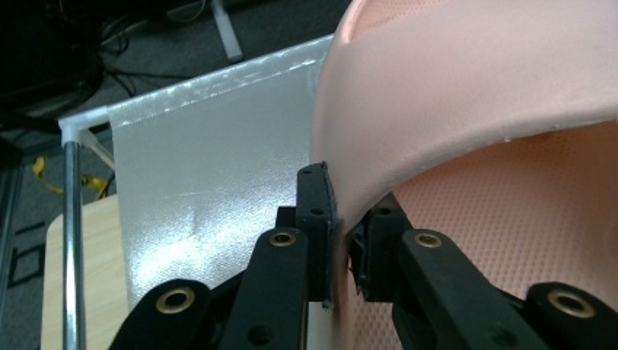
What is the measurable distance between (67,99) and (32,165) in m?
0.33

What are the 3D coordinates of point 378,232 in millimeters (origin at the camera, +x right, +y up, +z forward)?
(17, -14, 78)

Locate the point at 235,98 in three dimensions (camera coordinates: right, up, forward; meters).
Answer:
(-0.057, 0.059, 0.245)

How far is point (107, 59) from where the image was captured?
1.54 meters

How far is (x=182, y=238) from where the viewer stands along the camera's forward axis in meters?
0.19

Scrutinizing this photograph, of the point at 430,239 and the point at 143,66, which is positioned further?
the point at 143,66

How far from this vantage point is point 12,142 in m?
1.26

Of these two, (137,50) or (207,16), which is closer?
(137,50)

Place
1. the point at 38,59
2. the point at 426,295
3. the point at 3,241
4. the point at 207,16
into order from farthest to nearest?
the point at 207,16 → the point at 38,59 → the point at 3,241 → the point at 426,295

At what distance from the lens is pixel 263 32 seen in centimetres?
163.0

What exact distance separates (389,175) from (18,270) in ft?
4.60

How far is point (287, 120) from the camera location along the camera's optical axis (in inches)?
9.08

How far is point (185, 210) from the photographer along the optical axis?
7.92 inches

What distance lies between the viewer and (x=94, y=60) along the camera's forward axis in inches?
55.30

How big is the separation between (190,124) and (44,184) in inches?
51.83

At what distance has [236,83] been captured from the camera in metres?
0.25

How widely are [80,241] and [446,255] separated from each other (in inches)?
8.19
